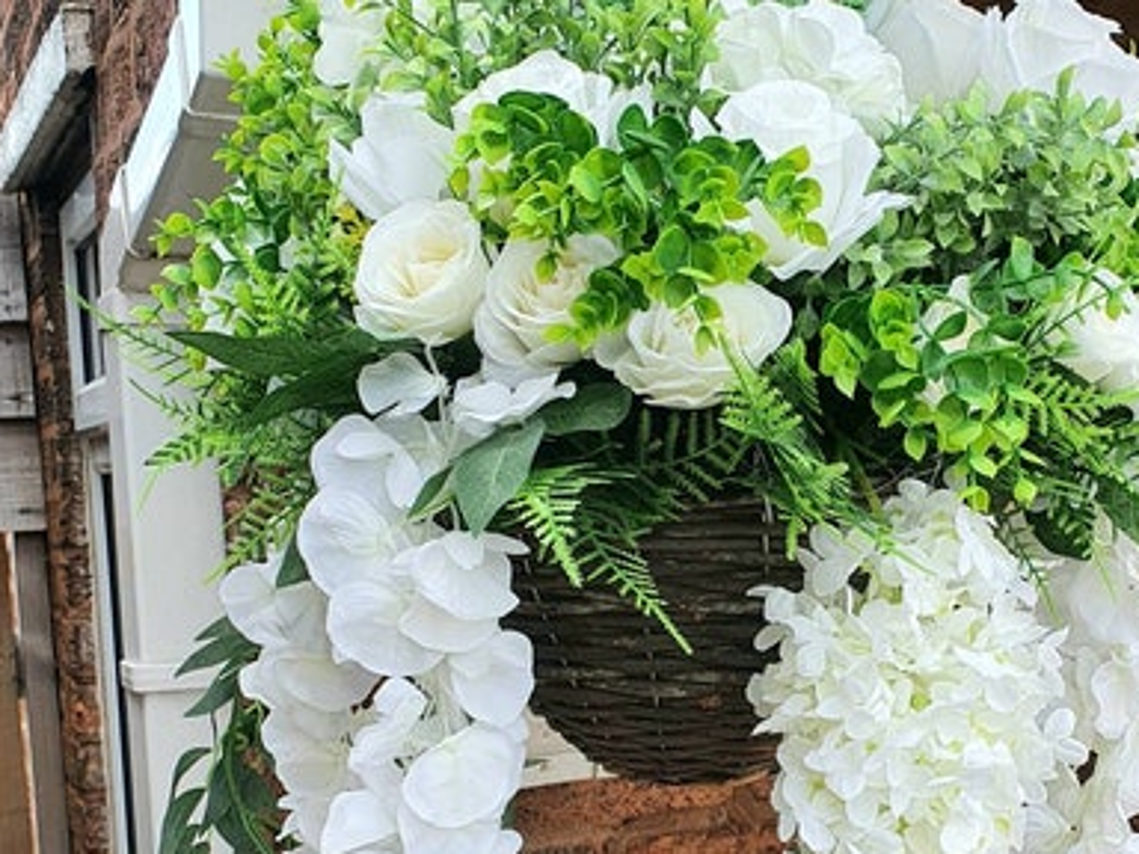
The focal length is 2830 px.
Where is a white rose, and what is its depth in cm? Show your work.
Position in the image: (686, 360)
Endpoints: (615, 375), (793, 315)
Size in the image = sqrt((793 - 615)**2 + (375 - 315)**2) = 188 px
Physical size ~ 9.4 cm
Distance from the camera = focal length * physical size / size in the image = 2830 * 9.4 / 188 = 141.5 cm
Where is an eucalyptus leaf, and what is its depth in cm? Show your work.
Position in the image: (277, 351)
Endpoints: (173, 339), (378, 351)
Size in the image = sqrt((378 - 173)**2 + (351 - 339)**2) = 205 px
Physical size ~ 10.8 cm
Distance from the camera = focal length * physical size / size in the image = 2830 * 10.8 / 205 = 149.1 cm
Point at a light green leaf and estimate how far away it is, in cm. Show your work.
Position in the image: (493, 472)
Endpoints: (461, 514), (538, 419)
Size in the image = sqrt((538 - 461)**2 + (514 - 419)**2) = 122 px
Physical size ~ 6.1 cm
Distance from the camera = focal length * physical size / size in the image = 2830 * 6.1 / 122 = 141.5 cm
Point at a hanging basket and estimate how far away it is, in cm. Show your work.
Position in the image: (648, 665)
Endpoints: (585, 754), (763, 505)
Size in the image = sqrt((763 - 585)**2 + (754 - 505)**2) = 306 px
Physical size ~ 17.0 cm
Distance from the camera = focal length * physical size / size in the image = 2830 * 17.0 / 306 = 157.2 cm
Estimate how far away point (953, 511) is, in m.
1.489
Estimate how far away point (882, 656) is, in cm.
146.9
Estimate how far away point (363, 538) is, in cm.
144.4
